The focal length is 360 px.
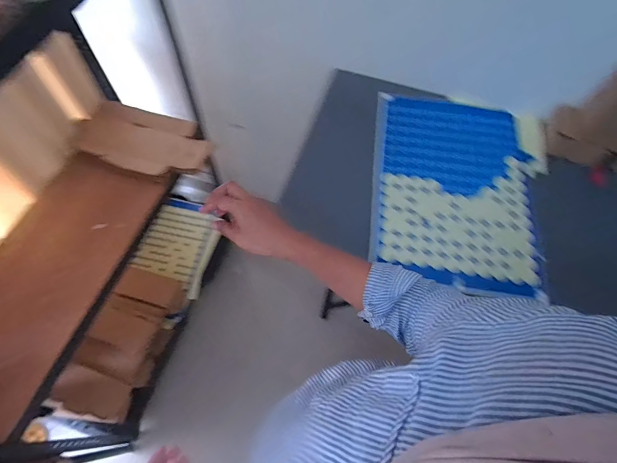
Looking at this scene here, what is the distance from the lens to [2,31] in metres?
0.484

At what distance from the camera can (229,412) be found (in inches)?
54.93

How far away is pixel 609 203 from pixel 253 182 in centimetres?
107.7

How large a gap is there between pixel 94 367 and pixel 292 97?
1.064 metres

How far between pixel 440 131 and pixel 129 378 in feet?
3.820

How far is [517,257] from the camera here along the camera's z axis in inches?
27.45

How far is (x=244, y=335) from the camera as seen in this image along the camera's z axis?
4.788ft

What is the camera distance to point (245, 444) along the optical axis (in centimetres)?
138.1

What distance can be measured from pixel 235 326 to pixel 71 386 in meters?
0.570

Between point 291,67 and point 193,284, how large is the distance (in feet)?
2.878

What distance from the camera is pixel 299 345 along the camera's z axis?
4.857ft

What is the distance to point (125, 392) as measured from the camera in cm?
112.9

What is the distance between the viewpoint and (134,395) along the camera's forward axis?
4.124ft

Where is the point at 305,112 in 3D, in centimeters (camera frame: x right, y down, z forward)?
(-1.0, -41.2, 124.8)

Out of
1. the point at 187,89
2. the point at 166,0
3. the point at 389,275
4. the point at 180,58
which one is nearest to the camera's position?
the point at 389,275

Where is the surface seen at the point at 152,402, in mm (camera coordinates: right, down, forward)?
(-558, 611, 1282)

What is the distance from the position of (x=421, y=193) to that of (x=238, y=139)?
0.790 meters

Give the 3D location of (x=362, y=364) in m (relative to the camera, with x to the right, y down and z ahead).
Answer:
(0.072, 0.175, 0.474)

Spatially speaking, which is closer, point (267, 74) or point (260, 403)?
point (267, 74)

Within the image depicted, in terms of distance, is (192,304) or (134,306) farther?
(192,304)

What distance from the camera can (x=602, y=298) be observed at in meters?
0.895

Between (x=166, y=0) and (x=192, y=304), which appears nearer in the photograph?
(x=166, y=0)

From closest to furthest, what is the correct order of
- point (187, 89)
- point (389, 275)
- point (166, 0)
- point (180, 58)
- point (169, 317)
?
1. point (389, 275)
2. point (166, 0)
3. point (180, 58)
4. point (187, 89)
5. point (169, 317)
